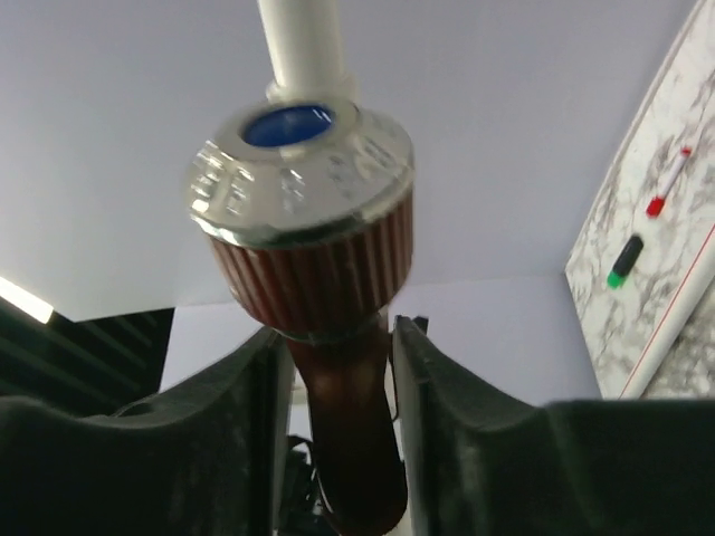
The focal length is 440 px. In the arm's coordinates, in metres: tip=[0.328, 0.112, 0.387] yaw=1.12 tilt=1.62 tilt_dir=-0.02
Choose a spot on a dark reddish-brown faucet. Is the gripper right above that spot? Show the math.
Dark reddish-brown faucet: at (302, 183)
Going straight down, the gripper lands: right of the image
Offset right in the image ≈ -0.080 m
Offset up in the image ≈ -0.013 m
Image right, in the arm's axes = (cos(yaw), sin(yaw)) = (cos(1.12), sin(1.12)) = (0.436, 0.900)
Image up, in the arm's axes = (-sin(yaw), cos(yaw)) = (-0.900, 0.436)
Move = offset right × image right + offset up × image up = -0.080 × (0.436, 0.900) + (-0.013) × (-0.900, 0.436) = (-0.023, -0.078) m
New position = tip + move = (0.328, 0.112) + (-0.023, -0.078) = (0.305, 0.034) m
Distance to move = √((-0.023)² + (-0.078)²) = 0.081 m
Lined up (within 0.02 m)? 0.081 ≥ 0.02, so no
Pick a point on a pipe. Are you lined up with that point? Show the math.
Pipe: at (302, 28)
Going straight down, the gripper lands: right of the image
Offset right in the image ≈ -0.048 m
Offset up in the image ≈ -0.081 m
Image right, in the arm's axes = (cos(yaw), sin(yaw)) = (cos(1.12), sin(1.12)) = (0.436, 0.900)
Image up, in the arm's axes = (-sin(yaw), cos(yaw)) = (-0.900, 0.436)
Move = offset right × image right + offset up × image up = -0.048 × (0.436, 0.900) + (-0.081) × (-0.900, 0.436) = (0.052, -0.079) m
New position = tip + move = (0.328, 0.112) + (0.052, -0.079) = (0.380, 0.033) m
Distance to move = √(0.052² + (-0.079)²) = 0.095 m
Lined up (within 0.02 m)? 0.095 ≥ 0.02, so no
